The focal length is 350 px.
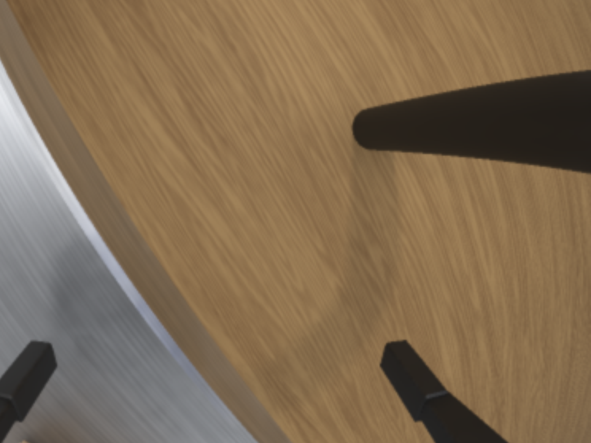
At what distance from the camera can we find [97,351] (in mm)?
74

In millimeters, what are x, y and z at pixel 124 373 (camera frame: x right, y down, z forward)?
(-43, 41, 77)

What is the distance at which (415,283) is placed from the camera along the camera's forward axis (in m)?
0.832

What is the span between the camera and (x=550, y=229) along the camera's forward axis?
91.9cm

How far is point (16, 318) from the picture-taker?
0.221 feet

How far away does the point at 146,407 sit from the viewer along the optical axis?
8.0cm

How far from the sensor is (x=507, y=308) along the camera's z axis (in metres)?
0.939

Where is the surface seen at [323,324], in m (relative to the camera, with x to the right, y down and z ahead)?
(0.072, 0.242, 0.801)

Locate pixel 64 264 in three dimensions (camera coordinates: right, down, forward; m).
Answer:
(-0.053, 0.010, 0.068)

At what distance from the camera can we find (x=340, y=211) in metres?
0.748

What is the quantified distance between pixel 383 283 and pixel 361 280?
6.2 centimetres

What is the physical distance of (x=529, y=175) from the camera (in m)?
0.854

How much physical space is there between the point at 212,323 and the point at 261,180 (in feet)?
1.107

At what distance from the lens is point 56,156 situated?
6.6 centimetres
